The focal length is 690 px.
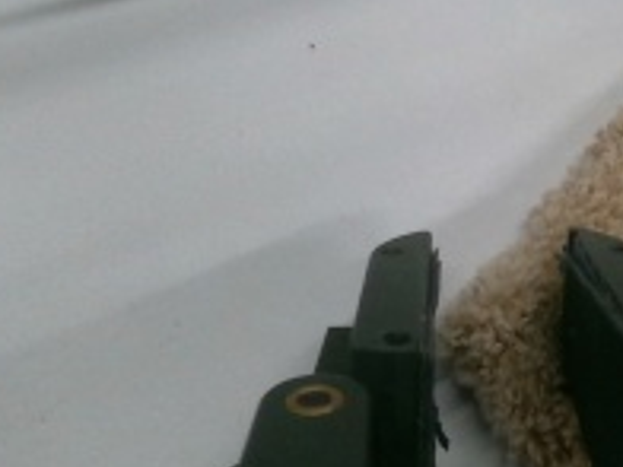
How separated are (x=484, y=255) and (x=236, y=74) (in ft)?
0.189

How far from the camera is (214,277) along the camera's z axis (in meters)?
0.117

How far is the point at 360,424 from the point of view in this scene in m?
0.064

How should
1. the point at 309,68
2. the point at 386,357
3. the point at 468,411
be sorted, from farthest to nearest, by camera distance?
the point at 309,68
the point at 468,411
the point at 386,357

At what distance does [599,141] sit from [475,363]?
65 millimetres

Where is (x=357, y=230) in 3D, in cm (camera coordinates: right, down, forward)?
(0.9, -0.1, 12.3)

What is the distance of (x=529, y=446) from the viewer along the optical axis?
9.0 cm

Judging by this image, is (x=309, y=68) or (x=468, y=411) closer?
(x=468, y=411)

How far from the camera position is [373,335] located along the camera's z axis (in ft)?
0.241

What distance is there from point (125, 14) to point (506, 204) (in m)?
0.080

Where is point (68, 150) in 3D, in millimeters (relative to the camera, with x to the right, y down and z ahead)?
(-40, -14, 124)

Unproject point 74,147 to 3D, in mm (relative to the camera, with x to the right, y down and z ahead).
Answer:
(-39, -14, 124)

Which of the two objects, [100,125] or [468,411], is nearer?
[468,411]

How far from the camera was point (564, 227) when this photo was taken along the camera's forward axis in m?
0.110

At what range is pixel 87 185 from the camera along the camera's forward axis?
0.121m

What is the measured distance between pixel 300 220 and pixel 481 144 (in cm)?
4.1

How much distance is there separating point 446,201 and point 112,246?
0.058 m

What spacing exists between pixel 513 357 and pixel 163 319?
2.14 inches

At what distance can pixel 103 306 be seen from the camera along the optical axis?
0.113m

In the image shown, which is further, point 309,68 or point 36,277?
point 309,68

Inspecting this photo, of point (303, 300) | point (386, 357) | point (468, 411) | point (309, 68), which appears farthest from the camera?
point (309, 68)

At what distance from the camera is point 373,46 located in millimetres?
142

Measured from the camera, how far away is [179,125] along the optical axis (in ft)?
0.421
